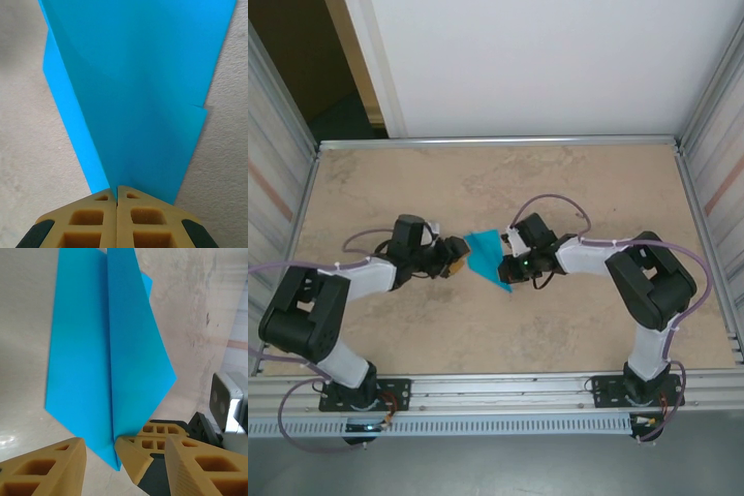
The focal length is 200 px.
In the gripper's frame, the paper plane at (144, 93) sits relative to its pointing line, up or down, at 44 millimetres up.
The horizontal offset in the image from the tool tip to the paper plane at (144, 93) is 11 millimetres right.
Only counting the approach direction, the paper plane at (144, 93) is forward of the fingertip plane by 17 millimetres.
